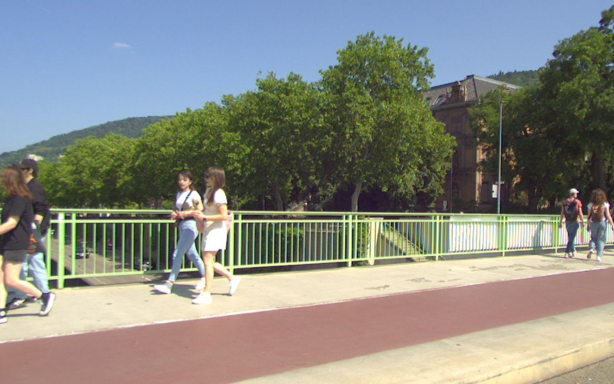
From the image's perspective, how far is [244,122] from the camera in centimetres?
4501

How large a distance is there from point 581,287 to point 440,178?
56.2 metres

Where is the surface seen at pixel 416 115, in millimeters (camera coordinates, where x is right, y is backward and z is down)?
(8255, -37792, -5471)

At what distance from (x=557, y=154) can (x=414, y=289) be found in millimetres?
44195

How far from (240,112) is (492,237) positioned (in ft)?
125

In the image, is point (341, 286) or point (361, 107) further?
point (361, 107)

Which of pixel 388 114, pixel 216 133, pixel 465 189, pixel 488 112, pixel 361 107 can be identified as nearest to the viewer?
pixel 361 107

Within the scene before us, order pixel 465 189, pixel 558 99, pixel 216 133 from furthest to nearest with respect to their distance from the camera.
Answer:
pixel 465 189 > pixel 216 133 > pixel 558 99

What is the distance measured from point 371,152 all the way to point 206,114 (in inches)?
736

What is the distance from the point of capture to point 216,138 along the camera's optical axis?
5280cm

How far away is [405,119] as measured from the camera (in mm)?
37013

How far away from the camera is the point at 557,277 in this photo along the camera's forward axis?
9036 millimetres

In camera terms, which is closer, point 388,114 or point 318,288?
point 318,288

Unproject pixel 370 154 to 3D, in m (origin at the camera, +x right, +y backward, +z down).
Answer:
(5.98, -47.06, -3.34)

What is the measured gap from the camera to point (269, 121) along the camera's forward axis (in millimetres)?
44622

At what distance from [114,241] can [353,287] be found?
3.52 metres

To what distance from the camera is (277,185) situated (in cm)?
4966

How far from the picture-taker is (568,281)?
8.60 meters

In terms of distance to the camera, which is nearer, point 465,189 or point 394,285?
point 394,285

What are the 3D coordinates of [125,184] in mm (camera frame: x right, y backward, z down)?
(-27301, -78957, -1062)

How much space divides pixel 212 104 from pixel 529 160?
3392 cm

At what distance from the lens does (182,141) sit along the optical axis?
180ft

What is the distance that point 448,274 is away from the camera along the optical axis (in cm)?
910
